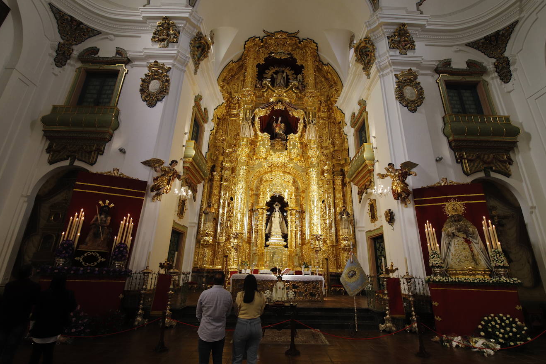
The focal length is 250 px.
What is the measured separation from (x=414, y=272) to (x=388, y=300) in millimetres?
1403

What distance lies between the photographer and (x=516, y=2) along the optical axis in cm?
957

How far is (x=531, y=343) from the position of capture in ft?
18.7

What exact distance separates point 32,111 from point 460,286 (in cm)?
1395

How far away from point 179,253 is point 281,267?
5005mm

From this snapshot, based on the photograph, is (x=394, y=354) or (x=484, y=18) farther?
(x=484, y=18)

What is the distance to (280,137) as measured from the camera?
1576 centimetres

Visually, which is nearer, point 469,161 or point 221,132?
point 469,161

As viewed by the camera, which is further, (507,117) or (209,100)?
(209,100)

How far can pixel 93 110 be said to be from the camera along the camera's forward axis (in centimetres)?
922

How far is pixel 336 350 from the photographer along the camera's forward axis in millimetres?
4912

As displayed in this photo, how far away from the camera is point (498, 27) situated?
1021cm

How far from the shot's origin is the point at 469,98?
10.3 meters

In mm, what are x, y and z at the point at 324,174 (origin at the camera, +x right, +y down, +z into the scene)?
(2885, -418, 14186)

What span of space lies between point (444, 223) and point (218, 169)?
1080 centimetres

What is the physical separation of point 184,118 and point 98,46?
472 cm

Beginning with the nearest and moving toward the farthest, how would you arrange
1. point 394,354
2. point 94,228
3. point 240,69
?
point 394,354, point 94,228, point 240,69

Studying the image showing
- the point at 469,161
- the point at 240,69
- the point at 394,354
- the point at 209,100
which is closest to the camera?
the point at 394,354

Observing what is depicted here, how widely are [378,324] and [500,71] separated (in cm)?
1077

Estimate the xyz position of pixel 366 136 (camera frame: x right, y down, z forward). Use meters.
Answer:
(4.32, -2.10, 11.79)

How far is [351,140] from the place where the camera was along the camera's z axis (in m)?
13.9

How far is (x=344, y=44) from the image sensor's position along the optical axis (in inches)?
600

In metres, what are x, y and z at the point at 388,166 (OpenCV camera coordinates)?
(3.80, -0.52, 8.34)
